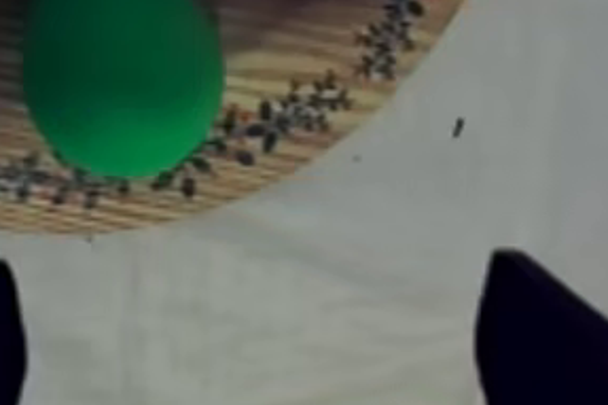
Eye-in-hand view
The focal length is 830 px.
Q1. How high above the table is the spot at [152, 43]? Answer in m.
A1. Measured up from the table, the spot at [152, 43] is at 0.054 metres.

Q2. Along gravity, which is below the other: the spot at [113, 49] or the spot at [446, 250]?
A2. Of the spot at [113, 49] and the spot at [446, 250], the spot at [446, 250] is lower.

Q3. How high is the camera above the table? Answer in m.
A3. The lens's height over the table is 0.268 metres.

